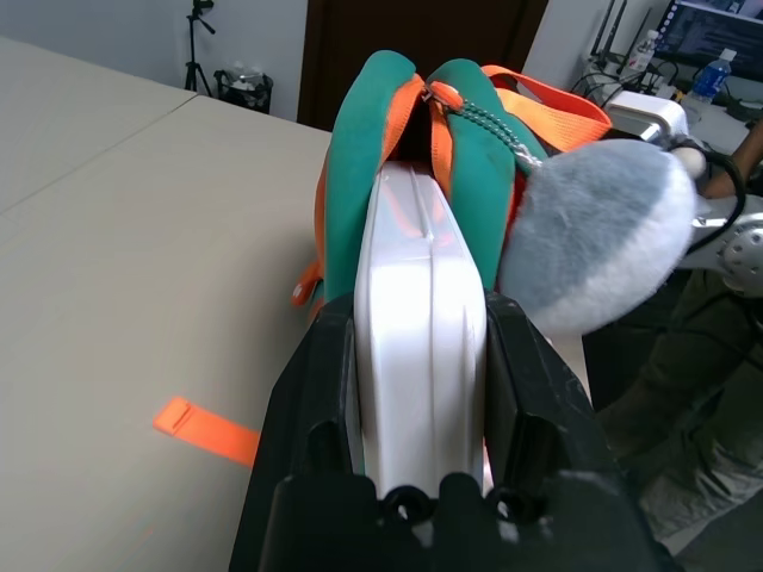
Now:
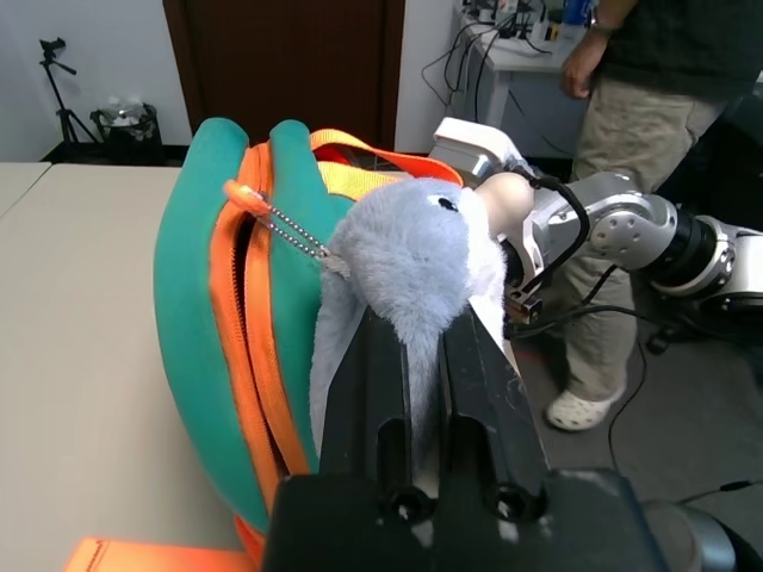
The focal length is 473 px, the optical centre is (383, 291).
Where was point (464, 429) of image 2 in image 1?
on the gripper
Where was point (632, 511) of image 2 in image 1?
on the gripper
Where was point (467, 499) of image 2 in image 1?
on the gripper
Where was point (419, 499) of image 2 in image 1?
on the gripper
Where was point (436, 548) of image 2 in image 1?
on the gripper
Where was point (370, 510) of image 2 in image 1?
on the gripper
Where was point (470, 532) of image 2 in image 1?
on the gripper
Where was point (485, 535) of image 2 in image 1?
on the gripper
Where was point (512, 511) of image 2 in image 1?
on the gripper
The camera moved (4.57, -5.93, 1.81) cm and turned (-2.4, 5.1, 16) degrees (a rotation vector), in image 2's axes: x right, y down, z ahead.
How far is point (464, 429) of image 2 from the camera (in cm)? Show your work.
In image 1: it moves with the camera, so can't triangulate
Depth ≈ 8.2 cm
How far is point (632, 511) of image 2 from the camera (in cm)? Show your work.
In image 1: it moves with the camera, so can't triangulate
Depth ≈ 6.1 cm
